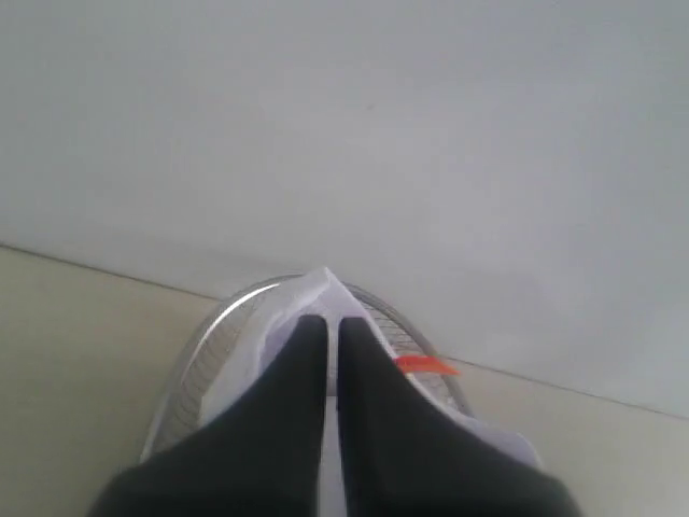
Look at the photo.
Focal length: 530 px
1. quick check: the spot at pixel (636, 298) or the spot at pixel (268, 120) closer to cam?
The spot at pixel (268, 120)
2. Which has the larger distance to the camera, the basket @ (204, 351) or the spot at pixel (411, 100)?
The basket @ (204, 351)
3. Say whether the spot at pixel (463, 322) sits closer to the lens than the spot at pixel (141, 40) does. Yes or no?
No
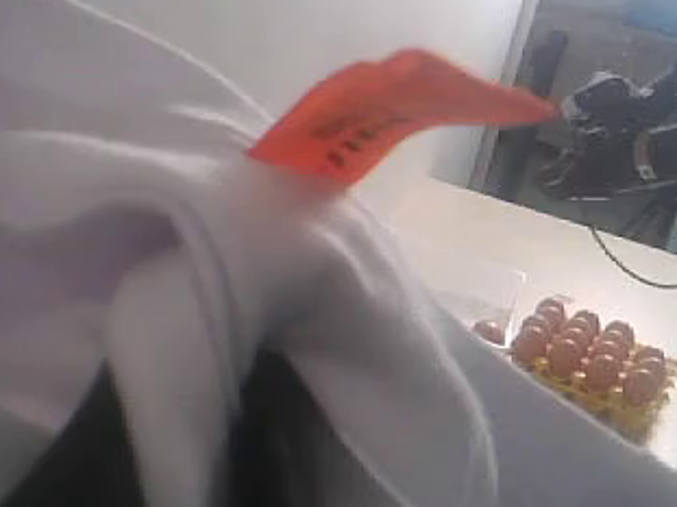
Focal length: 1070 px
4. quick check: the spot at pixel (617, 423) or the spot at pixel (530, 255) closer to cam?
The spot at pixel (617, 423)
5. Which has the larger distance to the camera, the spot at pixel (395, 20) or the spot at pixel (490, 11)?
The spot at pixel (490, 11)
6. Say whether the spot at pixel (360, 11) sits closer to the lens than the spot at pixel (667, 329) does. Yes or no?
Yes
